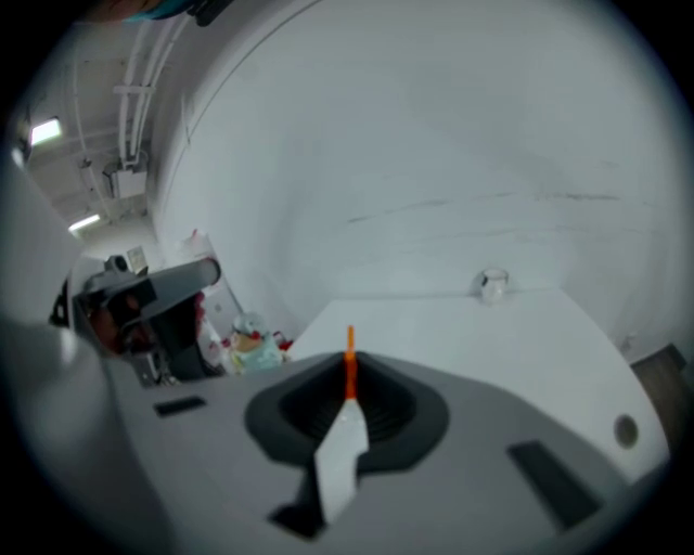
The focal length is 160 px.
**Question:** camera to the point at <384, 165> distance pls
Measure in m. No need to be exact.
**Answer:** 0.44 m.

**Question:** The point at <204, 221> closer than 0.6 m to the lens?
**Answer:** No.

**Question:** Distance of the point at <455, 285> from the lens in m? No need to be exact.
**Answer:** 0.49 m.

**Question:** How far apart are the point at <204, 221> and the point at <384, 165> in real space, point to point in m? No need to be exact.
**Answer:** 1.42 m.

**Question:** In terms of depth, which comes first from the camera: the point at <270, 178> or the point at <351, 195>?
**Answer:** The point at <351, 195>.

**Question:** Estimate the true distance between the point at <351, 195> and the point at <455, 285>. Measure in m. No need to be exact.
**Answer:** 0.46 m.

